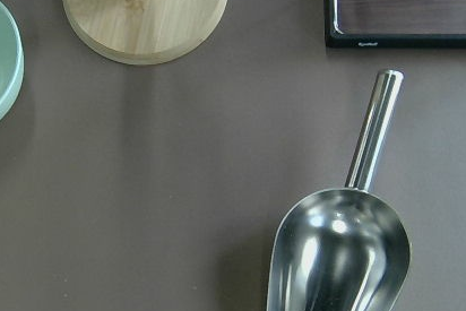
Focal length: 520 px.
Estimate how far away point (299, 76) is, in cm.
45.2
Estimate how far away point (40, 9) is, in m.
0.48
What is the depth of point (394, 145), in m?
0.43
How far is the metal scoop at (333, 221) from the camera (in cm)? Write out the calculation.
Physical size ≈ 8.5 cm
Endpoints: (290, 211), (408, 240)
Size in the image = √((408 - 290)² + (240 - 211)²) = 122 px
Distance from the camera = focal length · physical size / size in the image = 520 · 8.5 / 122 = 36.2 cm
